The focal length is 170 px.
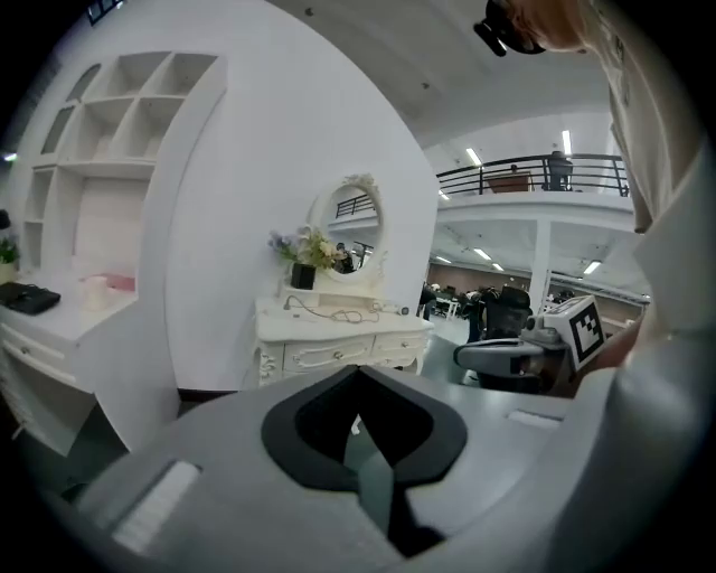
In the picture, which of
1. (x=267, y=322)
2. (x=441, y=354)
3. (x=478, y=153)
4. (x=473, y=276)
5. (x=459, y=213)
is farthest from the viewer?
(x=473, y=276)

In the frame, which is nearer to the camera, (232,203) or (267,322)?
(267,322)

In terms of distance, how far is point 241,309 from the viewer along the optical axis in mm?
817

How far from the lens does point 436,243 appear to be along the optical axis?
205.39 inches

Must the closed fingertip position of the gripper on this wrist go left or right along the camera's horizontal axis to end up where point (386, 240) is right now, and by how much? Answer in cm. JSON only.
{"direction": "right", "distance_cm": 19.2}

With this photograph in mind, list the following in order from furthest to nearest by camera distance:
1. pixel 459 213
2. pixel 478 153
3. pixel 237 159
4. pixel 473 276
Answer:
pixel 473 276
pixel 478 153
pixel 459 213
pixel 237 159

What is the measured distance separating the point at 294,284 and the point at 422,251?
4.002ft

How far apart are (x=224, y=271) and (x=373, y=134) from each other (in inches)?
53.81

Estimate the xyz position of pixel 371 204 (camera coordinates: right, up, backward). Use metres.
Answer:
(0.091, 0.576, -1.145)

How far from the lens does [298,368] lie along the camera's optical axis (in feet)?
1.847

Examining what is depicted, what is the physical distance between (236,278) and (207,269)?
0.524ft

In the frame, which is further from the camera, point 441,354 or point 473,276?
point 473,276

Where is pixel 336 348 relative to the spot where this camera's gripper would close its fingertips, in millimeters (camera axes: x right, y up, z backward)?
(-100, -203, -530)

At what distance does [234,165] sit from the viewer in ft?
2.119

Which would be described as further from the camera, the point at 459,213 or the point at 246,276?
the point at 459,213

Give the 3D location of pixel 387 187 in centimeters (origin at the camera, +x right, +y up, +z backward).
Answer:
(21.9, 74.8, -119.0)

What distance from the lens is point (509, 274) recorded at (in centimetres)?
492.4

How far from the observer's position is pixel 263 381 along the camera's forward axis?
50.8 cm

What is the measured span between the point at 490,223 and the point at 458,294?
147.57 inches

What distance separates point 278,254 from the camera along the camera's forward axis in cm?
87.9

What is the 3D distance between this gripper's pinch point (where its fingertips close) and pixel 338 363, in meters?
0.630

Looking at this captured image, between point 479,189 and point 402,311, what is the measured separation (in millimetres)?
3658

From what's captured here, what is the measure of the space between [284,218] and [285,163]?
32.1 cm

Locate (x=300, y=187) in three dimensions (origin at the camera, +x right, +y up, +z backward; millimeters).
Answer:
(-338, 556, -863)

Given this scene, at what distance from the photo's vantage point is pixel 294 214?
882 millimetres

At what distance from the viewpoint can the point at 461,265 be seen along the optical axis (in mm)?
5890

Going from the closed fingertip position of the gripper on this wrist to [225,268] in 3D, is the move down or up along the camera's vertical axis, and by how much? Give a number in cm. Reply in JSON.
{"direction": "up", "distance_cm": 13.7}
